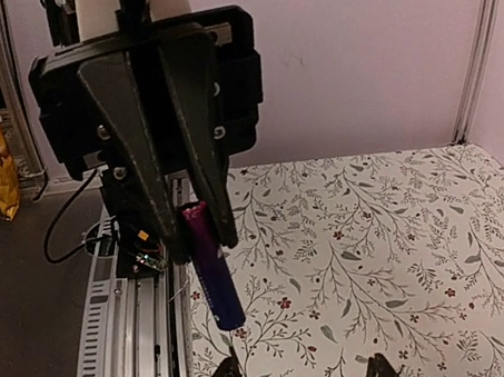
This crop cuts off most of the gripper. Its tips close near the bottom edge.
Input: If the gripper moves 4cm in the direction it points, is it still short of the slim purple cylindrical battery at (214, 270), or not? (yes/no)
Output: No.
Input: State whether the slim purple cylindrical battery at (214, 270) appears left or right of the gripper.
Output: Left.
